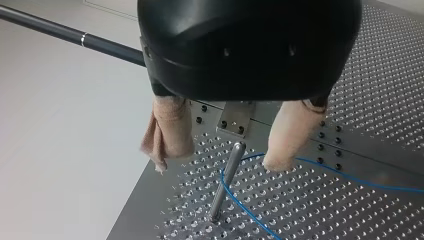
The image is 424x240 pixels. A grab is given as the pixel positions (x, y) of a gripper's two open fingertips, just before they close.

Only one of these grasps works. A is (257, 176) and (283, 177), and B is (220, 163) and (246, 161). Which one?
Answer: B

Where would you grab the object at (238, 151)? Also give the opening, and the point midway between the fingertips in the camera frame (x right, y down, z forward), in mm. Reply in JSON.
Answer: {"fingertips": [[212, 151], [255, 175]], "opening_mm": 50, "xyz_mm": [18, 35, 309]}

